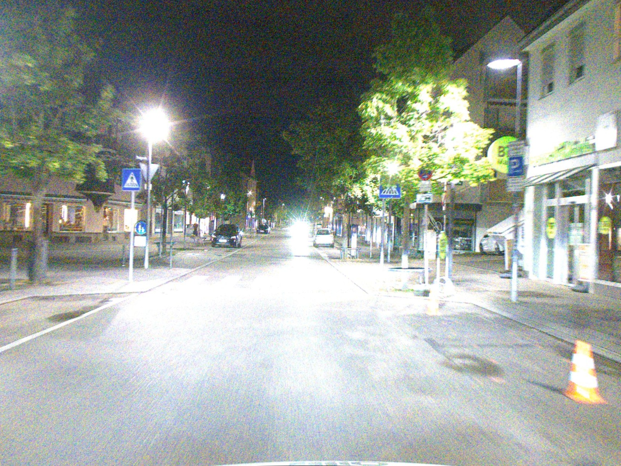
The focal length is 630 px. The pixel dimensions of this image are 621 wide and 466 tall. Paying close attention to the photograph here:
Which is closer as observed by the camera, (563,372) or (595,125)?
(563,372)

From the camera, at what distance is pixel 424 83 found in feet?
51.1

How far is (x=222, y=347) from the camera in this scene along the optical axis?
8.48 metres

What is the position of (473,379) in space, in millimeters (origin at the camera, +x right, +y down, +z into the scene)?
(1712, 1468, 6601)

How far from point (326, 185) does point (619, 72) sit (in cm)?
1884

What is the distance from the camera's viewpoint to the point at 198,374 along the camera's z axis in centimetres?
679

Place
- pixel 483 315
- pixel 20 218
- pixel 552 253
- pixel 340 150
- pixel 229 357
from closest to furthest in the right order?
pixel 229 357 < pixel 483 315 < pixel 552 253 < pixel 340 150 < pixel 20 218

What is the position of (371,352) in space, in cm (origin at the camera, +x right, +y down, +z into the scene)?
(79, 148, 814)

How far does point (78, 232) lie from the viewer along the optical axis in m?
44.9

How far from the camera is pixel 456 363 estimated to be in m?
7.49

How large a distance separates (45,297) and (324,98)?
23732mm

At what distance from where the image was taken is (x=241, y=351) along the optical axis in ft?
26.7

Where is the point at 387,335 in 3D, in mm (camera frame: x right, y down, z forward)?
(1164, 1477, 9506)

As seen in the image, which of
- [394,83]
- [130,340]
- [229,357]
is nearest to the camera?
[229,357]

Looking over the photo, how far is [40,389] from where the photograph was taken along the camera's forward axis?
20.1 feet

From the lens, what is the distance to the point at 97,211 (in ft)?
149

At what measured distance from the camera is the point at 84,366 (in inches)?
282

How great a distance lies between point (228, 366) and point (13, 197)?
126 feet

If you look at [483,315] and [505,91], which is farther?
[505,91]

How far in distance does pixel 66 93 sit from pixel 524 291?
44.0 feet

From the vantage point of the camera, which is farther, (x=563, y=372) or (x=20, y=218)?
(x=20, y=218)

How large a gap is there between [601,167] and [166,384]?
497 inches

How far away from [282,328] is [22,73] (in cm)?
873
